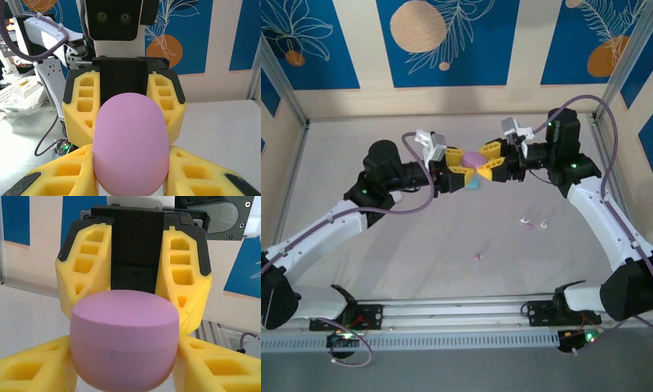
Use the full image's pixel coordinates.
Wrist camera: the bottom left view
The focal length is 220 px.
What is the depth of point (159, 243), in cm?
15.5
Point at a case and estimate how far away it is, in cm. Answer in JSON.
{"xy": [122, 340], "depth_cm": 6.4}
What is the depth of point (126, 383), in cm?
6.7
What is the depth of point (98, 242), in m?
0.128
